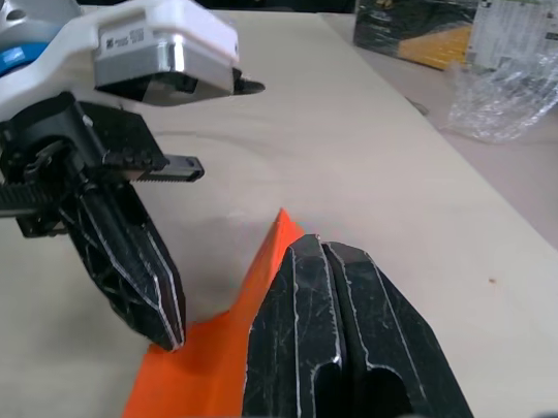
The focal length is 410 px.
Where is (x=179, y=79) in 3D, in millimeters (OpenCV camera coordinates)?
(-36, -47, 148)

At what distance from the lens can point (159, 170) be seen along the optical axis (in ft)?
0.576

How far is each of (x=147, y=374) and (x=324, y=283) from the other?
11.5 cm

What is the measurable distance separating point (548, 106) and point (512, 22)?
0.333 feet

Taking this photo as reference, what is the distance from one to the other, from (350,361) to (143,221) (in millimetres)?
127

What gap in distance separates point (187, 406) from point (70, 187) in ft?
0.300

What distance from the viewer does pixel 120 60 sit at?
14.5cm

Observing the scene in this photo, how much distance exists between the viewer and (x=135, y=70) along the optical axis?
0.143 m

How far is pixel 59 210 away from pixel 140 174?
32 mm

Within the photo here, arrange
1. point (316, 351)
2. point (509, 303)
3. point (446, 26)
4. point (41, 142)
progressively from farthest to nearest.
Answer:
1. point (446, 26)
2. point (509, 303)
3. point (41, 142)
4. point (316, 351)

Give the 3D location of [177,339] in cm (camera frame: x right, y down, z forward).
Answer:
(-3.9, 4.9, 15.6)

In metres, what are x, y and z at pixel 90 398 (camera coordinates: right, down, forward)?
(-0.072, 0.072, 0.156)

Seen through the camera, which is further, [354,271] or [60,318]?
[60,318]

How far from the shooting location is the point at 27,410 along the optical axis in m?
0.154

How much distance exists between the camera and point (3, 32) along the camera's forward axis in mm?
166

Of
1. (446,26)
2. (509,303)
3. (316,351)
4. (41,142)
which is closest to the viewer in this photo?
(316,351)

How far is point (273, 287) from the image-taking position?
7.4cm

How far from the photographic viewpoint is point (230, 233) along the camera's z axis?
8.98 inches

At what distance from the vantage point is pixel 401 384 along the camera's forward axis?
0.057 m

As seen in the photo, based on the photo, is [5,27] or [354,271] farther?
[5,27]

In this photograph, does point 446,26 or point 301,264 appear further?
point 446,26

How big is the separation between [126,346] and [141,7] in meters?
0.132

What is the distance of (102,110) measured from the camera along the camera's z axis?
6.44 inches
